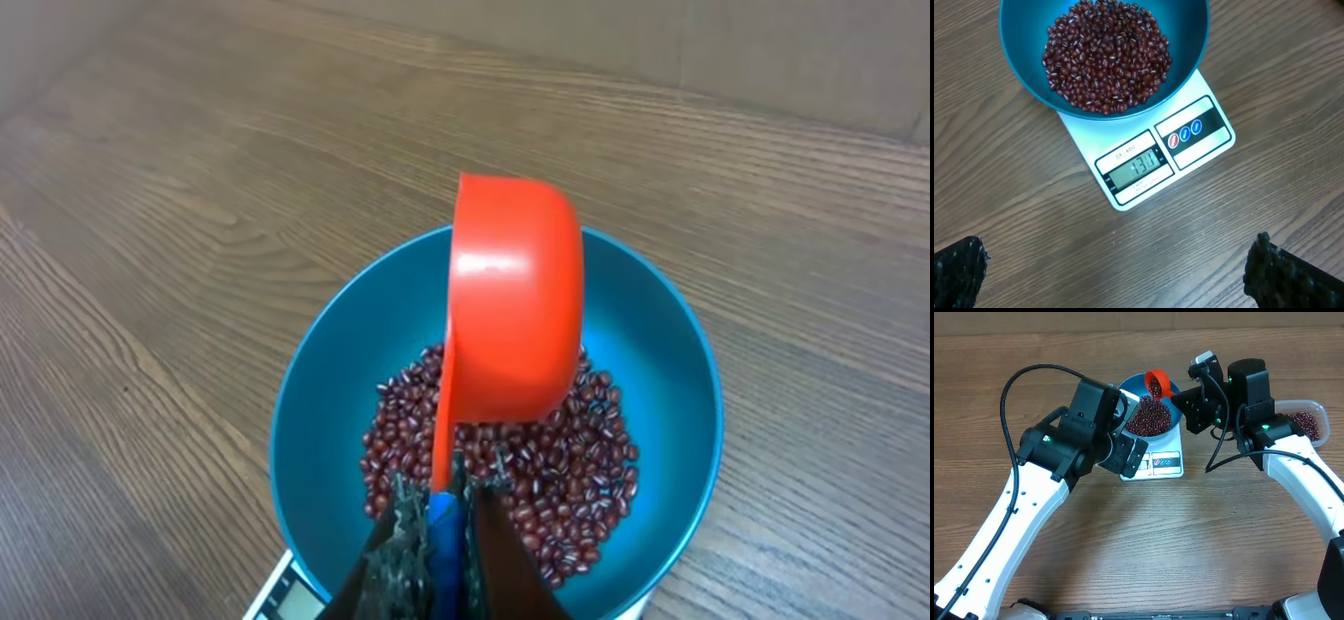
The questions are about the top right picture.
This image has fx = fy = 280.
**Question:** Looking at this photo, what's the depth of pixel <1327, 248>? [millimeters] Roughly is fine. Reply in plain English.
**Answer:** Seen from the camera, pixel <1327, 248> lies at a depth of 316 mm.

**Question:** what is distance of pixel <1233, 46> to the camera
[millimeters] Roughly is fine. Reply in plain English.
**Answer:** The estimated depth of pixel <1233, 46> from the camera is 331 mm.

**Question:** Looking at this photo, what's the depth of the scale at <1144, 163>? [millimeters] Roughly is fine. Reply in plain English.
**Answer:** The z-distance from the camera to the scale at <1144, 163> is 295 mm.

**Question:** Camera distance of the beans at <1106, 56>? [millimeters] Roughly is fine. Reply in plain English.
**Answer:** The depth at the beans at <1106, 56> is 258 mm.

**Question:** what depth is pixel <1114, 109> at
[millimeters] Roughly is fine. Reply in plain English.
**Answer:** Pixel <1114, 109> appears at a camera distance of 263 mm.

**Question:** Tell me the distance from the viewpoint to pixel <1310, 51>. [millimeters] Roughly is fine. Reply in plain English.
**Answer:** Seen from the camera, pixel <1310, 51> lies at a depth of 336 mm.

